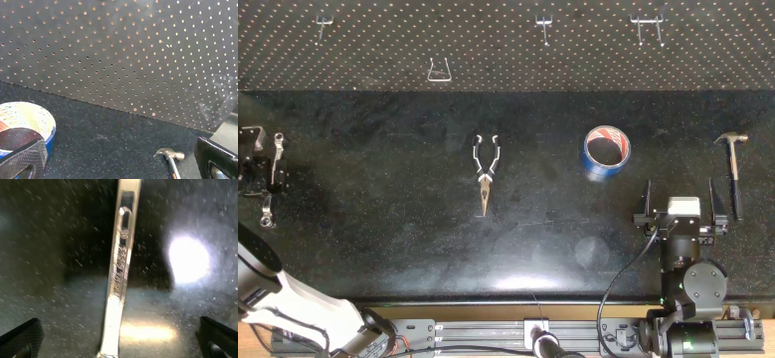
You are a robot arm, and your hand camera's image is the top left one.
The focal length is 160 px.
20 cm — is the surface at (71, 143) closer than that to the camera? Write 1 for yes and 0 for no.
0

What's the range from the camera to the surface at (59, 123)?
29.6 cm

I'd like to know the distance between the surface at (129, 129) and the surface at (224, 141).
28.7 cm

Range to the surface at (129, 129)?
34.8 cm

